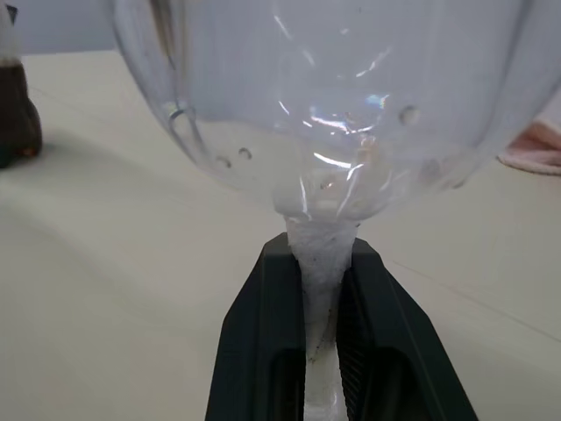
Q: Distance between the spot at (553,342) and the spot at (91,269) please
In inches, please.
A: ~9.0 inches
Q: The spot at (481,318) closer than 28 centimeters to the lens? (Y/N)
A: Y
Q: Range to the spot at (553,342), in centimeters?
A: ~16.3 centimeters
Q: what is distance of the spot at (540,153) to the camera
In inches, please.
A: ~13.4 inches
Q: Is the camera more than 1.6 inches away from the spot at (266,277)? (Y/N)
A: Y
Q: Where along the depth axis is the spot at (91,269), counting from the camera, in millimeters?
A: ~175 millimeters
